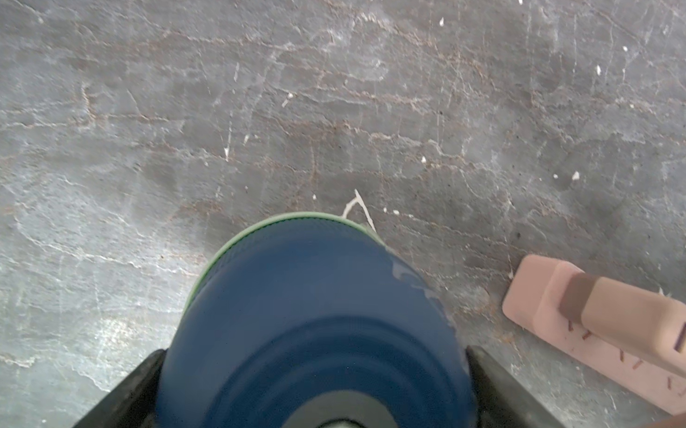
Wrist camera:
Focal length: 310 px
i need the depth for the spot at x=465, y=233 about 202 mm
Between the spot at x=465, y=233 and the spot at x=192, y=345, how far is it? about 173 mm
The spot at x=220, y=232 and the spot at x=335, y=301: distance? about 115 mm
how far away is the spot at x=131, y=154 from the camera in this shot about 149 mm
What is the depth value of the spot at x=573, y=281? about 188 mm
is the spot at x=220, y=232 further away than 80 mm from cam yes
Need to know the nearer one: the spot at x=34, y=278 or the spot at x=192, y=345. the spot at x=192, y=345
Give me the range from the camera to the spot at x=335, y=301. about 69 mm
